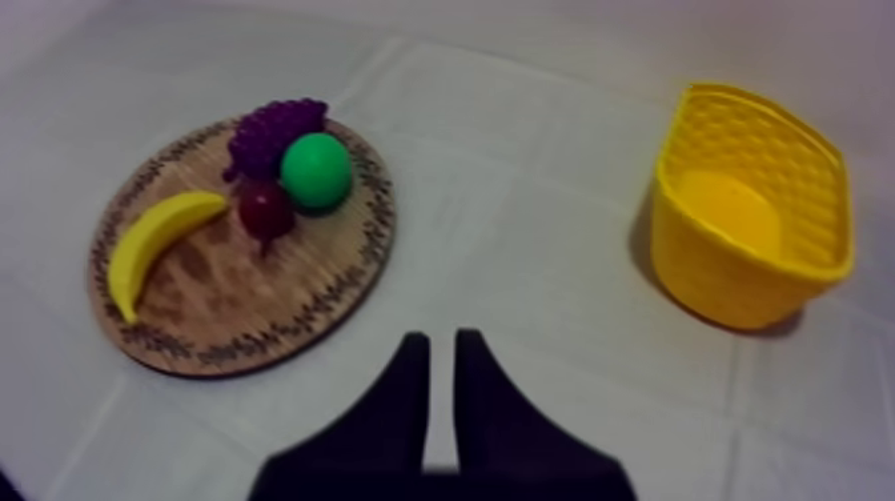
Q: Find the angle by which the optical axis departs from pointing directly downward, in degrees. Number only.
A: 37
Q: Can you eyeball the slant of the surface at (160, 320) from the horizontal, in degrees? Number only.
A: 11
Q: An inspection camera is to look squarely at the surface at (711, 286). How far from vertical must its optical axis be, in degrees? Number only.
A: 80
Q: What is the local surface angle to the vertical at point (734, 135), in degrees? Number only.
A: 6
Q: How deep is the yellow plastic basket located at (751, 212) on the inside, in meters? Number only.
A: 0.102
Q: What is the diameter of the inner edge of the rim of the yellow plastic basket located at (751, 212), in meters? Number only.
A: 0.212
